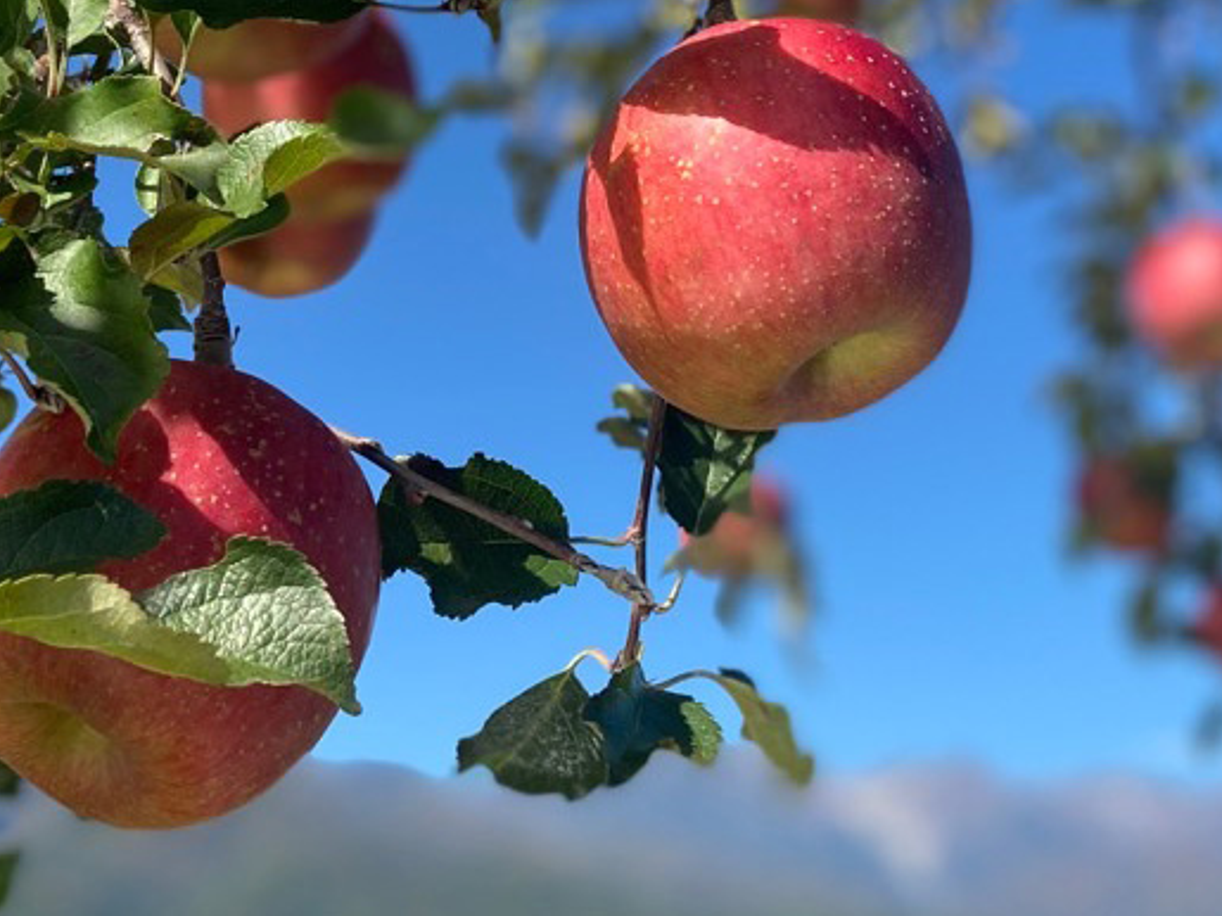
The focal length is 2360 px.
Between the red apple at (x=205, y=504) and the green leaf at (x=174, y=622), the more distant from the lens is the red apple.
